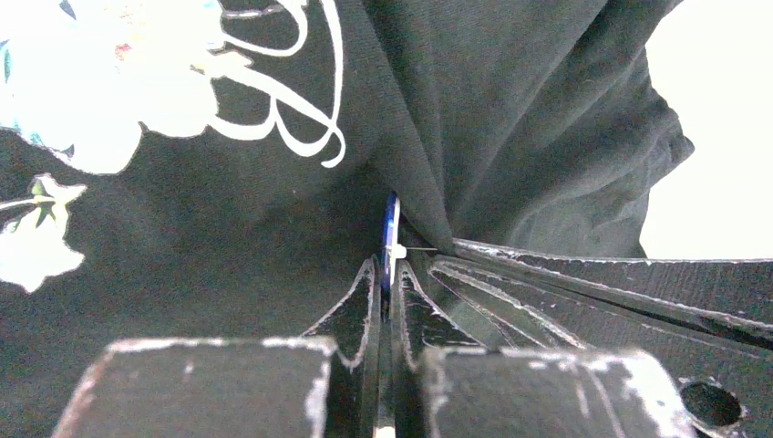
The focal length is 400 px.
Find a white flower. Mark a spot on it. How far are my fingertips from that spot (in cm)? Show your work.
Where the fingertips would meet: pixel (387, 269), depth ≈ 14.9 cm
White flower: pixel (38, 257), depth ≈ 9.6 cm
Ahead = object depth - fingertip depth = 9.6 - 14.9 = -5.3 cm
Right of the fingertips ≈ -8.5 cm
Down from the fingertips ≈ -0.9 cm
Total distance = √(ahead² + right² + down²) = √((-5.3)² + (-8.5)² + (-0.9)²) = 10.1 cm
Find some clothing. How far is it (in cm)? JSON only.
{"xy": [506, 120], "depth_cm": 16.0}
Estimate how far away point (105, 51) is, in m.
0.091
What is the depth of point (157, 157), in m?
0.103
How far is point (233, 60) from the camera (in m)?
0.106
